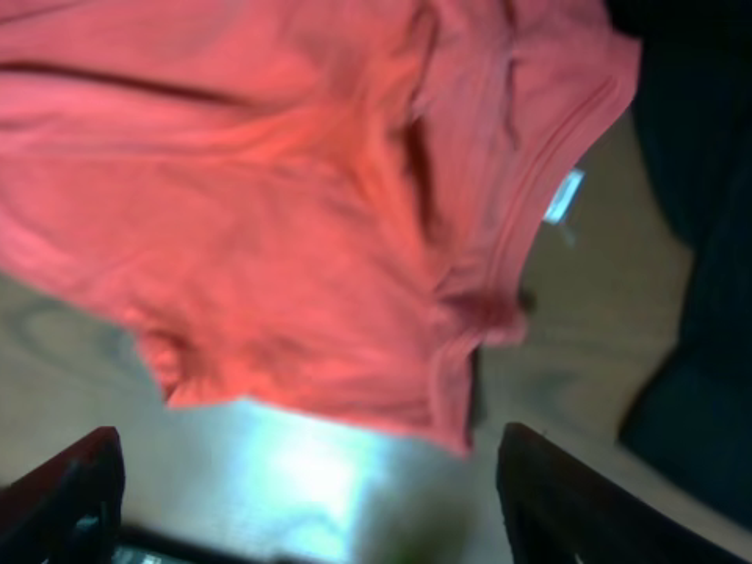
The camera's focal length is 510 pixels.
- Suppose a robot drags the collar at (535, 185) a little to the left. Relative to the image, is that toward the centre or away from the centre?
1: toward the centre
2: away from the centre
- 1
- If someone wants the gripper to back off from the collar at (535, 185), which way, left or right, should they move it in the camera's view?
1: left
2: right
- 1
